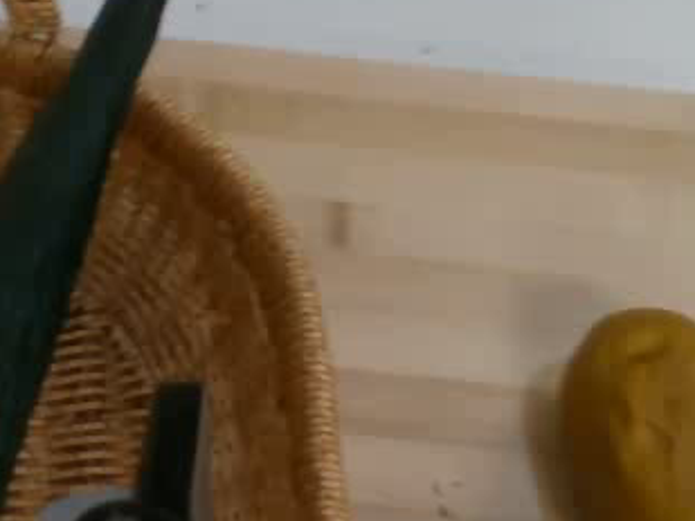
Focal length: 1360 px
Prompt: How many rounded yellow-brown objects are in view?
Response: There is one rounded yellow-brown object in view.

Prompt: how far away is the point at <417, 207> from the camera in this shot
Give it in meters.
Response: 0.522

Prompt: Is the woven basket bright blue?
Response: No, the woven basket is brown.

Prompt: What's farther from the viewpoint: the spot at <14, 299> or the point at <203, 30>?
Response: point at <203, 30>

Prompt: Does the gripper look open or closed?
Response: The gripper looks open.

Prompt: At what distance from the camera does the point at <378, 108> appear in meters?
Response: 0.544

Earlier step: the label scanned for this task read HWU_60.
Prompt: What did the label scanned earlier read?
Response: HWU_60

